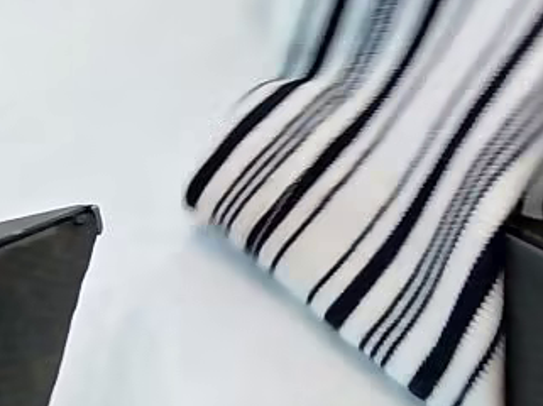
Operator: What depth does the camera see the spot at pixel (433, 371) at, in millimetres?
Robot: 84mm
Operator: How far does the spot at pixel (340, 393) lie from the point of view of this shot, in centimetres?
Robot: 9.5cm
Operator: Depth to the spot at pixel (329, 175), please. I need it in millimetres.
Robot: 101mm
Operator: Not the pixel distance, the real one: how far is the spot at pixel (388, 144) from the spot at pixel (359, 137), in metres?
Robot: 0.006m
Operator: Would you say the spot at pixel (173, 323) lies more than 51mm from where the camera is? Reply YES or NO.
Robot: YES
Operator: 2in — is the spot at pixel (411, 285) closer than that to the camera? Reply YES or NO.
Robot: NO
